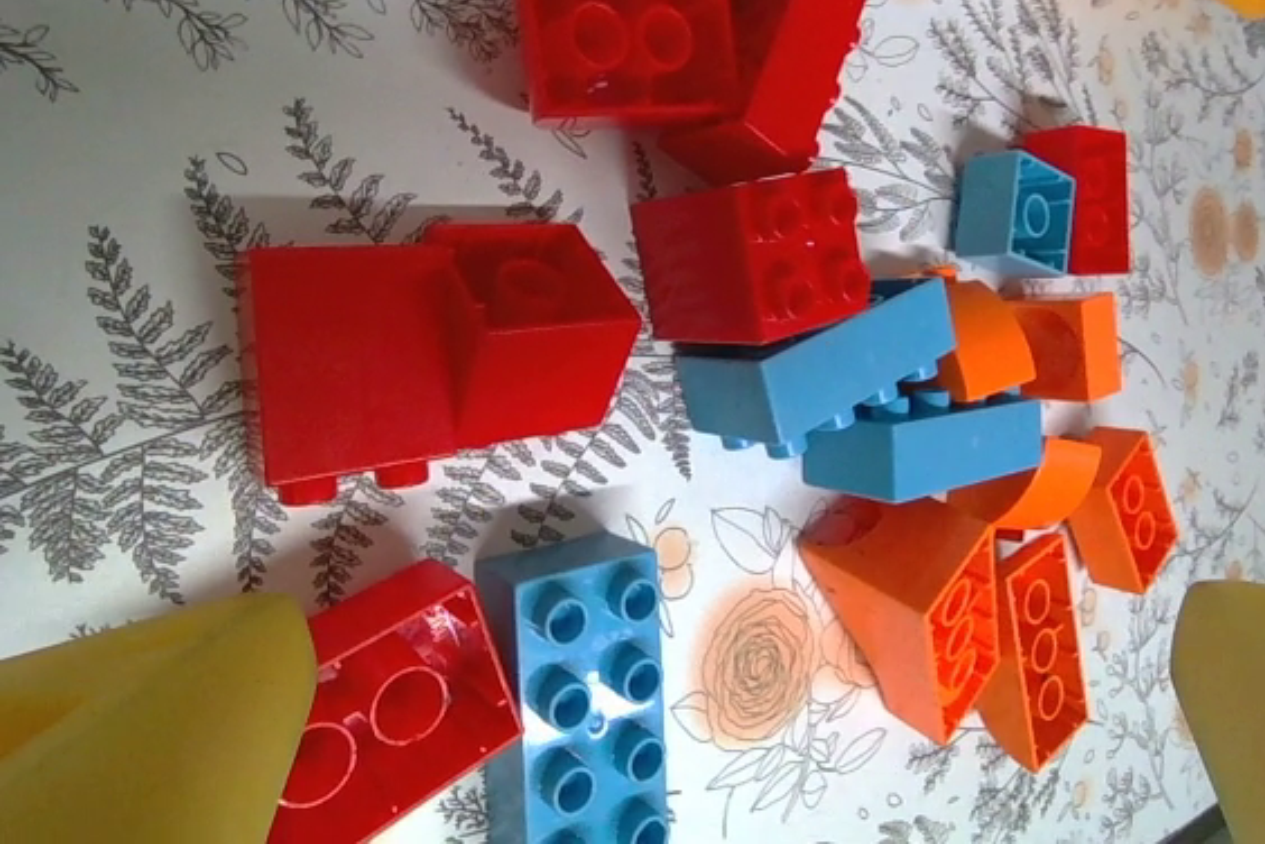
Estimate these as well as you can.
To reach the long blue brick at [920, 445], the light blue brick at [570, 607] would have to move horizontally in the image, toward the right.
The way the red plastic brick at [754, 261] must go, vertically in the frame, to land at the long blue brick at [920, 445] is down.
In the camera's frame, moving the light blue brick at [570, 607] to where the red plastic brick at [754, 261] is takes 0.035 meters to the right, 0.065 meters up and 0.006 meters forward.
